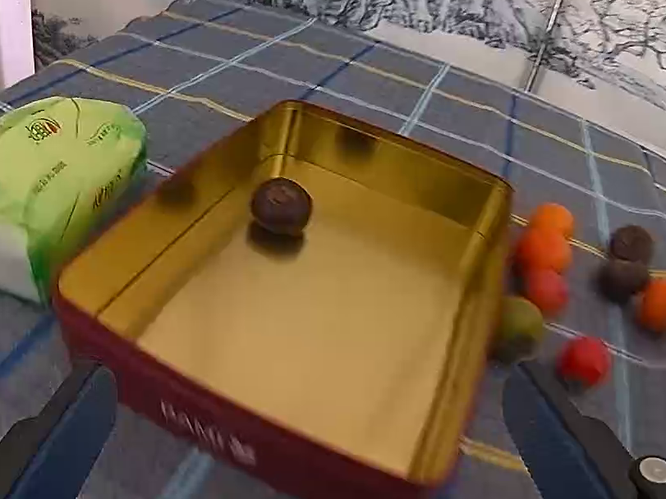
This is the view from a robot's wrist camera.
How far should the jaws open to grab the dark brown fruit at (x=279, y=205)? 3.7 centimetres.
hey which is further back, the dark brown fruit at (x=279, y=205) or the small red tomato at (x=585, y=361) The dark brown fruit.
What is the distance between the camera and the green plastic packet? 22.3 centimetres.
